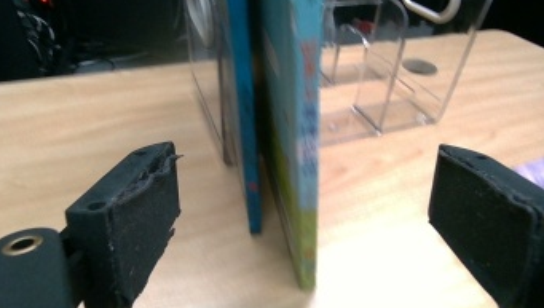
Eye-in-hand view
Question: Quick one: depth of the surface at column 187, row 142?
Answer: About 32.4 centimeters

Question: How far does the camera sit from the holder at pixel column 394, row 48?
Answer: About 30.3 centimeters

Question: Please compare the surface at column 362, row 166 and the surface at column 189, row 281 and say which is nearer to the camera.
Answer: The surface at column 189, row 281

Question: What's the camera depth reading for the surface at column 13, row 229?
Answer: About 24.3 centimeters

